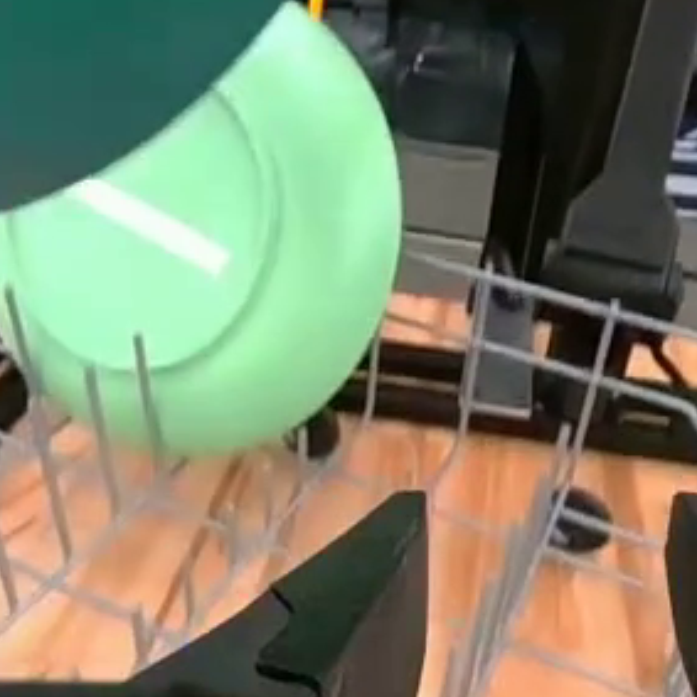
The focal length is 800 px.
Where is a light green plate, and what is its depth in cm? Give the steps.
Pixel: (220, 267)
Edge pixels: (45, 387), (392, 143)
Apparent span = √((392 − 45)² + (387 − 143)²) = 424 px
Physical span ≈ 18.1 cm
Depth = focal length × physical span / apparent span = 800 × 18.1 / 424 = 34.2 cm
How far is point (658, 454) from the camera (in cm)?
55.2
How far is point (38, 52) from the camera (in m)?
0.125
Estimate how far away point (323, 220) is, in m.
0.313
